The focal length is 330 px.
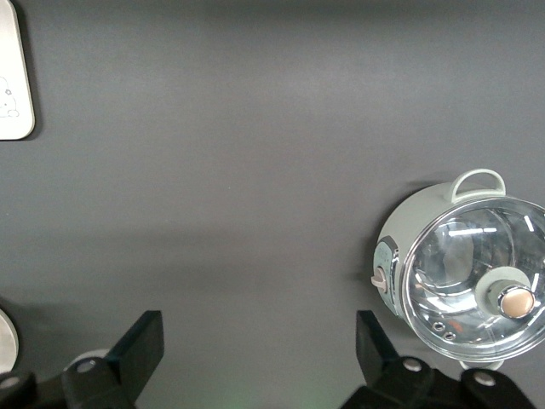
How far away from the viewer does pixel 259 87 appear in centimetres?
52.8

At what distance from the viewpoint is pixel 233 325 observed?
61.3 cm

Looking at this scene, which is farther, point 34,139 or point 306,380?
point 306,380

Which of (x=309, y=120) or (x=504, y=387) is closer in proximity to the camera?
(x=504, y=387)

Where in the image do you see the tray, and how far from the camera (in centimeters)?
[13, 77], 52.7 centimeters

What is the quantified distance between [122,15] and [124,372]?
1.849 feet

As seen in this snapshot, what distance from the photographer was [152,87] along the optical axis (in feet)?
1.741

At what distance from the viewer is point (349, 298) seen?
0.600 meters

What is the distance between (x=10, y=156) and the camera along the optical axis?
1.825 feet

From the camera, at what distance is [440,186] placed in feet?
1.666

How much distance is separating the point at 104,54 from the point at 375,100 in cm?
44.2

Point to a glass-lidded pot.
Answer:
(460,268)

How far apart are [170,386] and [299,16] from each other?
70.4 cm

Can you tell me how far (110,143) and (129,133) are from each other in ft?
0.126

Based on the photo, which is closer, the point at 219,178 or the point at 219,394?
the point at 219,178

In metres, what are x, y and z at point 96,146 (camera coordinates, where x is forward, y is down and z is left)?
(0.551, -0.100, 0.300)

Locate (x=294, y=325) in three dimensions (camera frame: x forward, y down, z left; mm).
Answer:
(611, 222, -36)

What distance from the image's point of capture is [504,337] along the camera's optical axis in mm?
471

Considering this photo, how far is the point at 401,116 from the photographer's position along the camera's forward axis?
1.751ft
